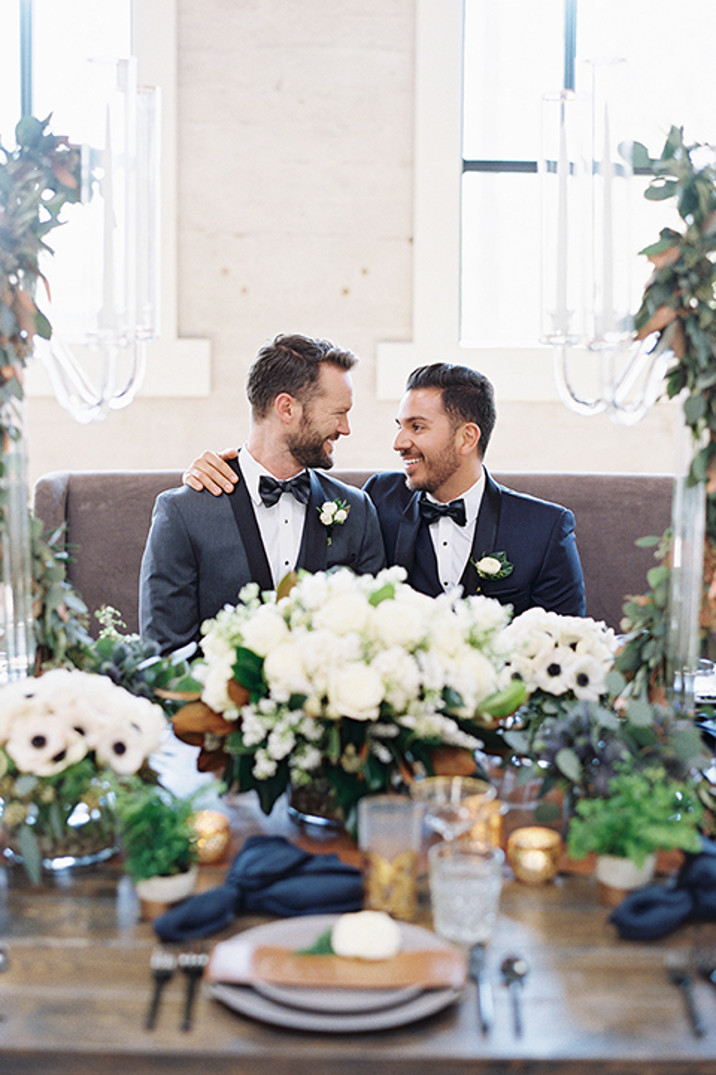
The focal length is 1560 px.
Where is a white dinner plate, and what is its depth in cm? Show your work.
Pixel: (324, 999)
Endpoints: (220, 975), (455, 999)
Apparent span = √((455 - 220)² + (999 - 975)²) = 236 px
Physical span ≈ 24.3 cm
Distance = focal length × physical span / apparent span = 1560 × 24.3 / 236 = 160.6 cm
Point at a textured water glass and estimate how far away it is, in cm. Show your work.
Pixel: (466, 890)
Endpoints: (464, 841), (466, 944)
Apparent span = √((466 - 464)² + (944 - 841)²) = 103 px
Physical span ≈ 11.4 cm
Distance = focal length × physical span / apparent span = 1560 × 11.4 / 103 = 172.7 cm
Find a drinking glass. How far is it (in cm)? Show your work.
Pixel: (390, 853)
Endpoints: (387, 795), (394, 917)
Apparent span = √((394 - 387)² + (917 - 795)²) = 122 px
Physical span ≈ 14.0 cm
Distance = focal length × physical span / apparent span = 1560 × 14.0 / 122 = 179.0 cm
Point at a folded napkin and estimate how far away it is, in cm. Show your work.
Pixel: (267, 889)
Endpoints: (155, 920), (358, 869)
Apparent span = √((358 - 155)² + (920 - 869)²) = 209 px
Physical span ≈ 24.2 cm
Distance = focal length × physical span / apparent span = 1560 × 24.2 / 209 = 180.6 cm
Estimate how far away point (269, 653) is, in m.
1.971
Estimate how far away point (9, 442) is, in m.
2.152
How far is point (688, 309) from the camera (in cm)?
214.3
